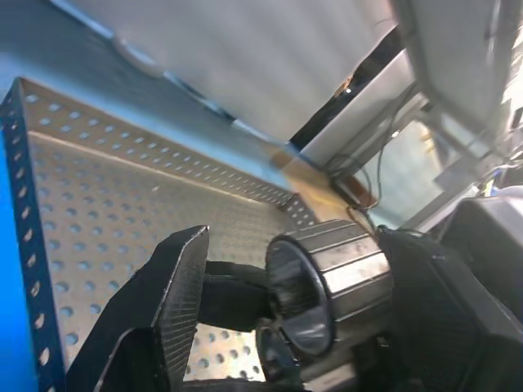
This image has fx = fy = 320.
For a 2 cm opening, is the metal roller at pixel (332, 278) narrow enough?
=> No.
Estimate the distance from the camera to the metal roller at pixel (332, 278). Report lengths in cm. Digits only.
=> 9
